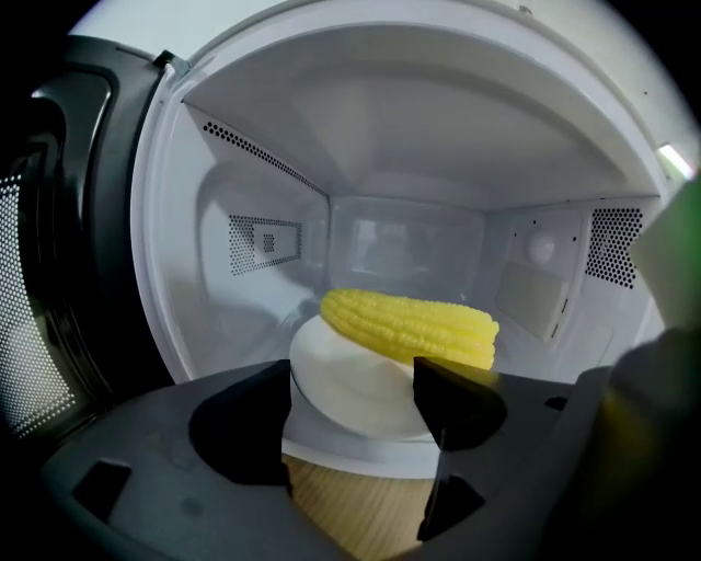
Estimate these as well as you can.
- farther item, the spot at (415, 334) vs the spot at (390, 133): spot at (390, 133)
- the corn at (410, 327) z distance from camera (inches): 3.7
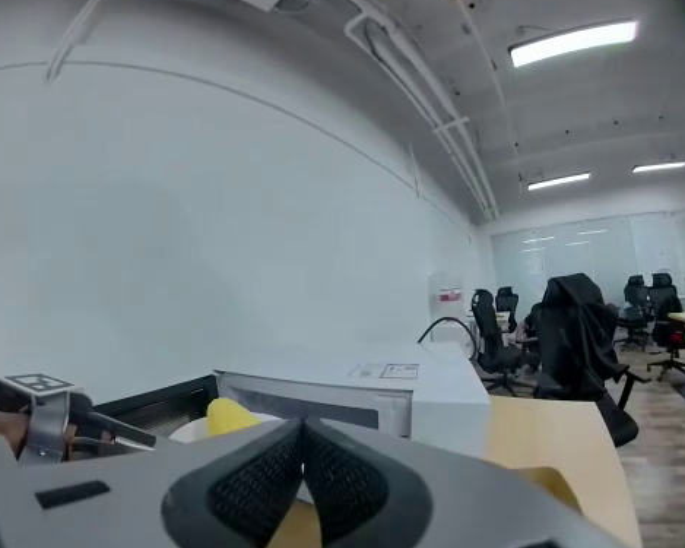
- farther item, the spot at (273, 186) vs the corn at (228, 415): spot at (273, 186)
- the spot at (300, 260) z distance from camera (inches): 35.2
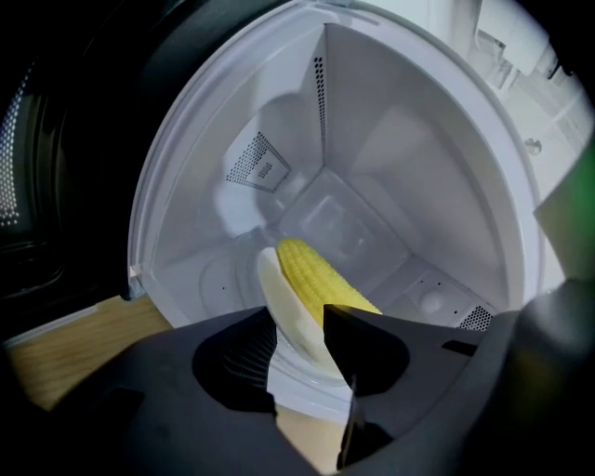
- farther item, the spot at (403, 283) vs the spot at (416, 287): spot at (403, 283)
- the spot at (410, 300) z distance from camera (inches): 8.4
